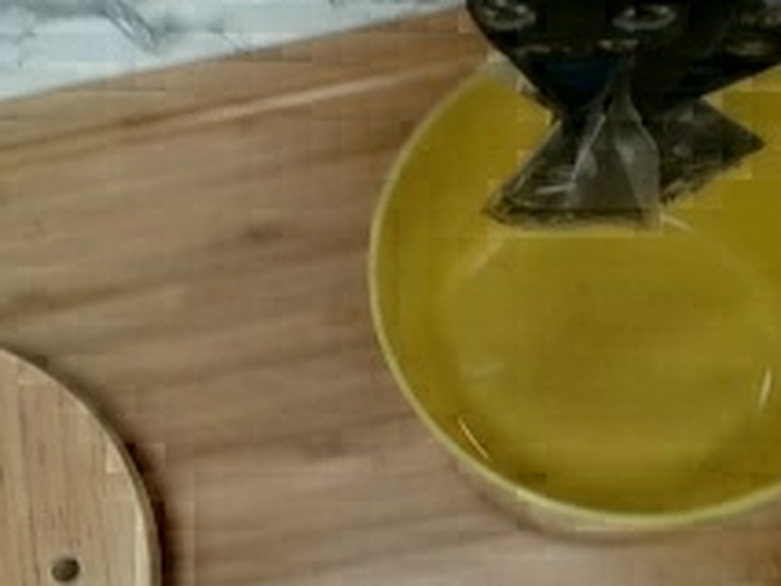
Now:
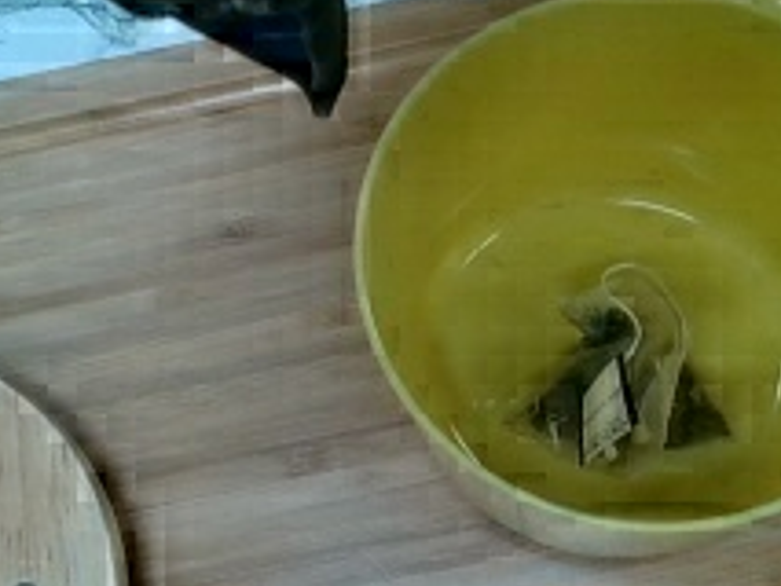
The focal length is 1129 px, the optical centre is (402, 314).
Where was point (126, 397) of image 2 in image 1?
[158, 386]
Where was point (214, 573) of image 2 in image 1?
[238, 550]
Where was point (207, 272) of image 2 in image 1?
[232, 271]
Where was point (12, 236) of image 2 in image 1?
[52, 235]
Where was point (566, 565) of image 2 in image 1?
[563, 547]
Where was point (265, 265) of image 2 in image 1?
[287, 264]
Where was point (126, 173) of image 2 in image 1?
[158, 177]
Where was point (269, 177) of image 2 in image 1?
[291, 182]
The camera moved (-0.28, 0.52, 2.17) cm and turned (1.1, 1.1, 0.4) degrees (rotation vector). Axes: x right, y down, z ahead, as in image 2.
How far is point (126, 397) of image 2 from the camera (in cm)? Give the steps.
Match in image 1: (158, 386)
Lens distortion: small
Corrected for the turn = (158, 386) rotated by (-1.1, -1.1, -0.4) degrees = (135, 410)
Disparity in y = 410 - 397 = 13 px
Pixels from centre = 410 - 314 = 96 px
Depth = (focal length * move down - pixels from centre * move ahead) / disparity = (1129 * 0.52 - 96 * 2.17) / 13 = (587.08 - 208.32) / 13 = 378.76 / 13 = 29.1 cm
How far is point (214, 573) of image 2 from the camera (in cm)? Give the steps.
Match in image 1: (238, 550)
Lens distortion: small
Corrected for the turn = (238, 550) rotated by (-1.1, -1.1, -0.4) degrees = (217, 575)
Disparity in x = 217 - 214 = 3 px, too small to triangulate
Depth ~ 27.8 cm
